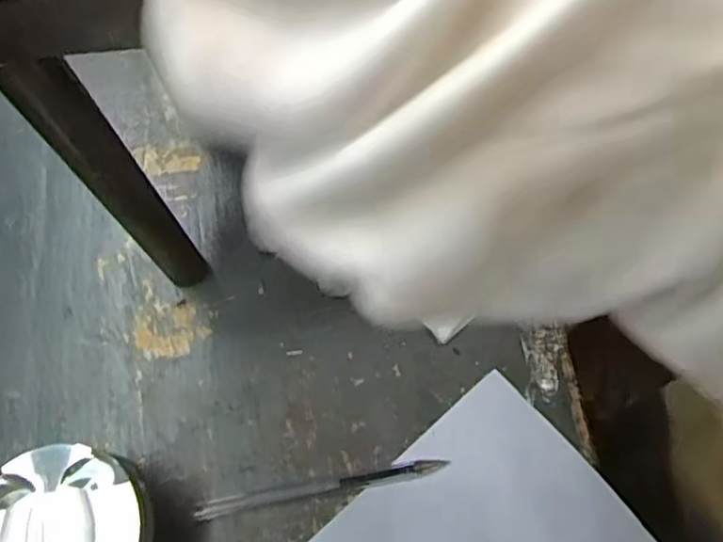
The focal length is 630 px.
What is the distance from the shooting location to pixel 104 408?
354 millimetres

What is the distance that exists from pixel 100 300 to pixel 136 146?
0.353 feet

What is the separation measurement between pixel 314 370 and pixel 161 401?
0.289ft

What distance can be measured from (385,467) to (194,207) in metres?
0.197

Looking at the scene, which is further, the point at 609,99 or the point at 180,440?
the point at 180,440

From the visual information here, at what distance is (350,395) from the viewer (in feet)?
1.147

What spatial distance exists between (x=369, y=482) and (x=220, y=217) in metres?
0.183

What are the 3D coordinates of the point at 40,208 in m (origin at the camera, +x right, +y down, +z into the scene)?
(-0.203, -0.040, 0.401)

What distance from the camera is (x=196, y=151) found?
0.416 m

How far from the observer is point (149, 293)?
1.248 ft

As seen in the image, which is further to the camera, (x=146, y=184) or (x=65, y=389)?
(x=146, y=184)

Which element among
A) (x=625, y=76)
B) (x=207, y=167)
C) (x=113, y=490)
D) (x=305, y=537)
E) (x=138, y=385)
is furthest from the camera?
(x=207, y=167)

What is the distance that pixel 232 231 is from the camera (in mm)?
394

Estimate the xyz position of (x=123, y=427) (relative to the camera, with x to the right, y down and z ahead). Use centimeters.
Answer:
(-13.1, 8.7, 35.0)

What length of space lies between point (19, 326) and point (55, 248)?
0.167 feet

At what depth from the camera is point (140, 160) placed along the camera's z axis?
16.33 inches

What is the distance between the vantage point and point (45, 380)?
0.358 meters

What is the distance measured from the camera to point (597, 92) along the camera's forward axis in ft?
0.256

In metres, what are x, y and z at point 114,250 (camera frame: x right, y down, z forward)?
(-0.152, -0.012, 0.390)

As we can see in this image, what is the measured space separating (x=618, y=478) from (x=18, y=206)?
39.0 centimetres

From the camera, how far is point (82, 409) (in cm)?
35.3

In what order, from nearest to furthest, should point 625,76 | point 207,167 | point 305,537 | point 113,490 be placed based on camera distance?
point 625,76 < point 113,490 < point 305,537 < point 207,167
